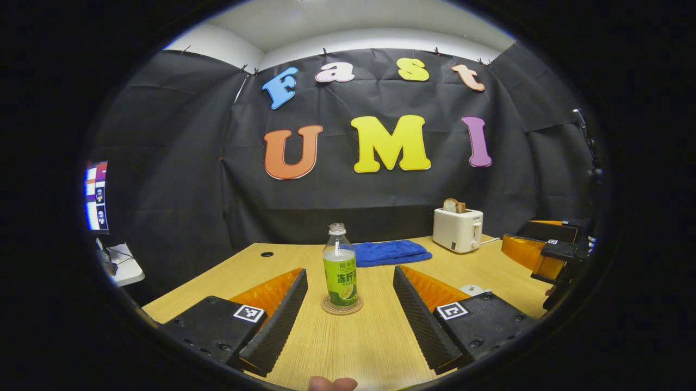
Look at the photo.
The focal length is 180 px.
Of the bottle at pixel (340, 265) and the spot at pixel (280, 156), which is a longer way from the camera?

the spot at pixel (280, 156)

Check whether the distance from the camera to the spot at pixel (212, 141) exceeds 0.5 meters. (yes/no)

yes

